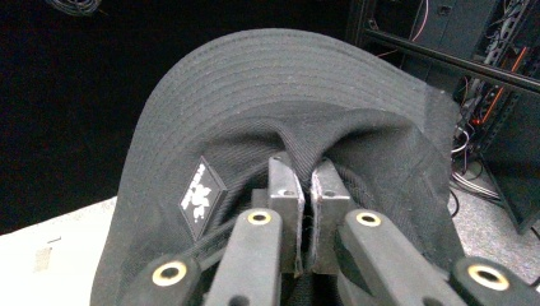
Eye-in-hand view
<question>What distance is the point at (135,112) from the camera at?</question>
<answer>104.1 centimetres</answer>
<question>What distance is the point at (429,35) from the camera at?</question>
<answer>110.6 centimetres</answer>
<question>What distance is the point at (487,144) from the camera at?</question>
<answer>150.1 centimetres</answer>
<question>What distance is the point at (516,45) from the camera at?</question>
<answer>134.0 centimetres</answer>
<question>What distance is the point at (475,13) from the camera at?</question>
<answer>97.6 centimetres</answer>
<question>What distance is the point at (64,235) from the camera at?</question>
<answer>47.1 centimetres</answer>
